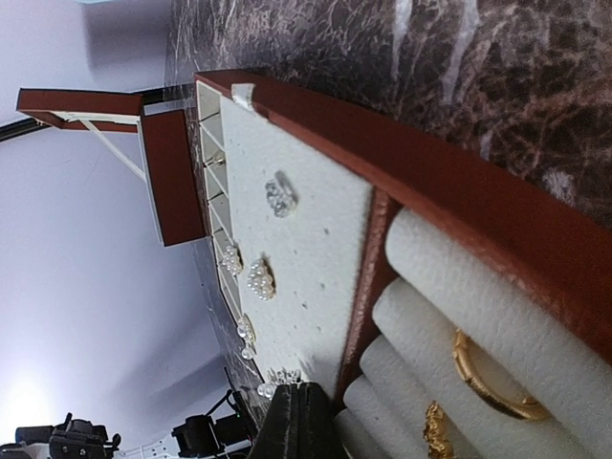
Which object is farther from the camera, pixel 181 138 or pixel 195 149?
pixel 181 138

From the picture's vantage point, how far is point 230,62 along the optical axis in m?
0.171

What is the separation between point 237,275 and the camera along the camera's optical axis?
155 millimetres

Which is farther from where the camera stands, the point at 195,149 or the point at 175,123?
the point at 175,123

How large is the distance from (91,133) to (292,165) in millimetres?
823

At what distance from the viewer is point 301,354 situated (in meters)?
0.097

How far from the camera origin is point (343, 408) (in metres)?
0.081

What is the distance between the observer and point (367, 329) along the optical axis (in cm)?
6.3

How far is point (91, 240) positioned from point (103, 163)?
188 mm

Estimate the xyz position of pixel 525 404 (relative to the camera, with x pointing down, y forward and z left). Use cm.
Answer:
(2.3, 3.2, -3.0)

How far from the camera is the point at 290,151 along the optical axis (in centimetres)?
6.9

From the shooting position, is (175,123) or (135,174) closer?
(175,123)

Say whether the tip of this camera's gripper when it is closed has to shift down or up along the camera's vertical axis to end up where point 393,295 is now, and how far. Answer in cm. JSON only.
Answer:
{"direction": "up", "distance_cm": 4.1}

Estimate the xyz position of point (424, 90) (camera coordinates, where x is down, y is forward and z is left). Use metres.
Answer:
(-0.029, 0.060, -0.026)

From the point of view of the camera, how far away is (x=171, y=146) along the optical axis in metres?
0.385

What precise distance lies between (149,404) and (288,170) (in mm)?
896

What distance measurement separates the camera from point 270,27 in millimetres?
116

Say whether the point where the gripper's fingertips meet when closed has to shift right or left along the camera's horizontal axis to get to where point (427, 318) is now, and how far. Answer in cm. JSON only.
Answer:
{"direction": "right", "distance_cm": 2.0}

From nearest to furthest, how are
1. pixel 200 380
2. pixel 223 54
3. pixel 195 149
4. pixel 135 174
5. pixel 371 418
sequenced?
pixel 371 418
pixel 223 54
pixel 195 149
pixel 135 174
pixel 200 380

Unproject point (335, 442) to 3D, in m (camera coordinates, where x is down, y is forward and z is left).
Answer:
(0.047, 0.062, -0.009)

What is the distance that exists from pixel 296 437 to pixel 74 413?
93.7cm

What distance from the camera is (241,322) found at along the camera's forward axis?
16.4cm

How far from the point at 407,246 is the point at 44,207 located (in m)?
0.863

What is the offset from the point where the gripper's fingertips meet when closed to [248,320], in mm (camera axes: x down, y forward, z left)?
(-7, 65, 25)

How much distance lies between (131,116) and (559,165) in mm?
423

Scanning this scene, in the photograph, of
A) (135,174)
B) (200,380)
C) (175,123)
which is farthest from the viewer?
(200,380)

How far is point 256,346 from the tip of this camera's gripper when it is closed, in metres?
0.071
